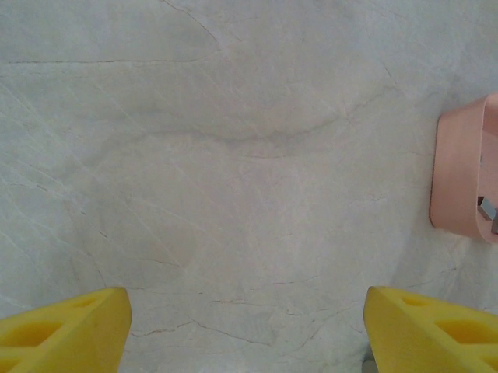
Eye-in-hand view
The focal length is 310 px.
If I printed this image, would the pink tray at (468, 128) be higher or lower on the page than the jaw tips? higher
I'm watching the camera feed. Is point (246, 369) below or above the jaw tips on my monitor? below
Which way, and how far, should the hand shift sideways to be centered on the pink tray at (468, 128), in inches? right by 7.6 inches
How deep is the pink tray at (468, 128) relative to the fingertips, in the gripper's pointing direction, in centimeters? 18.8 centimeters
